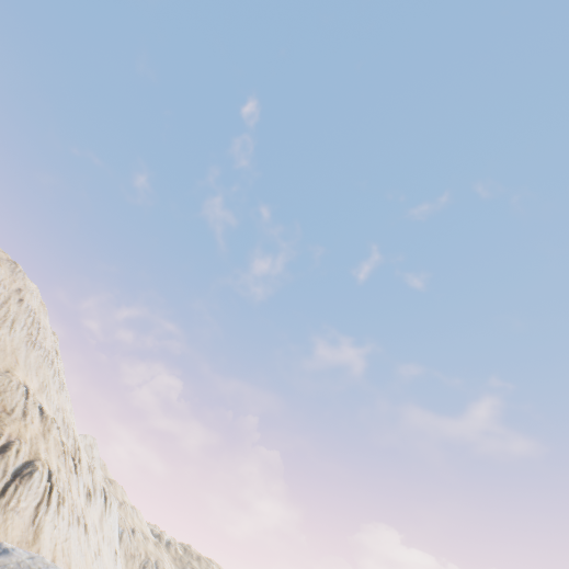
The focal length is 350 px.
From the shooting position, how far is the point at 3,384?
150ft

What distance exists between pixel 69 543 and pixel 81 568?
12.9 ft

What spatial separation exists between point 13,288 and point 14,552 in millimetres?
65577

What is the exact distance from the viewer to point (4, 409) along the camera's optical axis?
139ft

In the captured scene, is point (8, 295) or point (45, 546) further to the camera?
point (8, 295)

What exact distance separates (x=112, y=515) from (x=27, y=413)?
36104 mm

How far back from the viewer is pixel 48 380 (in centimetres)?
6426

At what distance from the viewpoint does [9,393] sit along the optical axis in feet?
149

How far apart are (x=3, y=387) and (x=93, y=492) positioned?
32301 mm

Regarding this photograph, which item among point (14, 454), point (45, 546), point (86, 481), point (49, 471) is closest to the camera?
point (45, 546)

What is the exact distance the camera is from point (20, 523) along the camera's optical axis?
31.2m

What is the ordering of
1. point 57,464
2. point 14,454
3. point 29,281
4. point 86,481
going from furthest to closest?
point 29,281
point 86,481
point 57,464
point 14,454

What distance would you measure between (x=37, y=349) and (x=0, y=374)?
18835mm

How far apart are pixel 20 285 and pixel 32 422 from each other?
3760cm

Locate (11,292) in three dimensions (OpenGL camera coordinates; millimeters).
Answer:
(-53323, -1910, -65546)

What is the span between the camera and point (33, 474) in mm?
35835

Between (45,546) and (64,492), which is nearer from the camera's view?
(45,546)

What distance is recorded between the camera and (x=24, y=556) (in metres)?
16.8

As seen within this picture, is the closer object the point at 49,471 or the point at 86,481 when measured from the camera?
the point at 49,471

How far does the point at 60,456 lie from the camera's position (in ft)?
151

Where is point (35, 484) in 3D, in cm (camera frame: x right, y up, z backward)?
(-2714, -2188, -3546)

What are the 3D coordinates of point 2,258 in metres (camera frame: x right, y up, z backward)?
(-59.83, 5.10, -71.60)

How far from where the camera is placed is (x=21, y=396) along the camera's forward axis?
47.3 m
